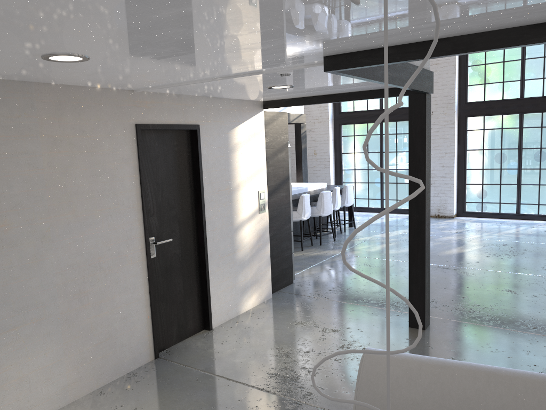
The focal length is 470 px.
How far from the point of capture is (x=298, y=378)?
145 inches

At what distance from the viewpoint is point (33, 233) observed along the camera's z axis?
3.17m

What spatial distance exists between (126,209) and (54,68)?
4.58 ft

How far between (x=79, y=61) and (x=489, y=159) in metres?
9.61

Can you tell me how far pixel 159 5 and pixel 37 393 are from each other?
2846 millimetres

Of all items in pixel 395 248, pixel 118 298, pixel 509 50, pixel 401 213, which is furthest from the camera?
pixel 401 213

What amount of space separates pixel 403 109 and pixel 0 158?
9.57m

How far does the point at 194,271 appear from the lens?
180 inches

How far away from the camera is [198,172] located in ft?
14.7

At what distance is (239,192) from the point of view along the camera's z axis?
502 centimetres

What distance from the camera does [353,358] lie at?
3.97m

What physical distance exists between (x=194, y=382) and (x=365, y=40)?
2.78 metres

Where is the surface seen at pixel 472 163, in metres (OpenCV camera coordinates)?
(4.38, -1.08, 10.41)

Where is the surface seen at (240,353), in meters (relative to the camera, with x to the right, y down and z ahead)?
(-0.28, 1.24, 4.16)

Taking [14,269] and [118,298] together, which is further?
[118,298]

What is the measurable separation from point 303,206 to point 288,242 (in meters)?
1.97

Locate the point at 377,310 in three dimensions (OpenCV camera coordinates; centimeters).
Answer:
(112, 105, 506)

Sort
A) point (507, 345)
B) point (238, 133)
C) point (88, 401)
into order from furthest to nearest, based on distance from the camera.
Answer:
point (238, 133) > point (507, 345) > point (88, 401)

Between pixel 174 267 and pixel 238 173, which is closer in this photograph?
pixel 174 267

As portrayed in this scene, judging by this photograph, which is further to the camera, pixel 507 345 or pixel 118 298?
pixel 507 345

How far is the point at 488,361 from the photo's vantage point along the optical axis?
3.82 metres

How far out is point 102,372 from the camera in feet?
12.1

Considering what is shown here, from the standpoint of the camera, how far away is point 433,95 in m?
10.4
